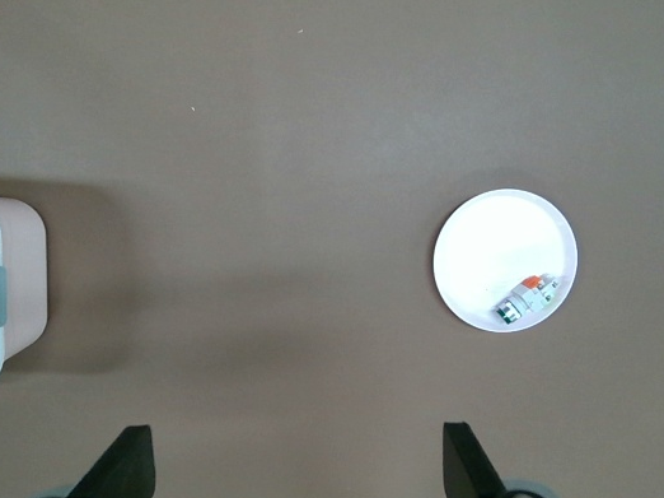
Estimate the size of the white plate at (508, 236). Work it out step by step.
True span: about 18.6 cm
Edges: (434, 261), (576, 261)
Span in pixels = 576 - 434 = 142 px
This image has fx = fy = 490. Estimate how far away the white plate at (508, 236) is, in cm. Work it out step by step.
Distance = focal length * true span / span in pixels = 490 * 18.6 / 142 = 64.2 cm
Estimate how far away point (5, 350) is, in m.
0.549
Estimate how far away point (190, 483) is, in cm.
68.5
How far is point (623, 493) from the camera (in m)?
0.684
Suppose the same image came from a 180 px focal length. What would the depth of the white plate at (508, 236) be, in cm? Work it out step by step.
Distance = focal length * true span / span in pixels = 180 * 18.6 / 142 = 23.6 cm
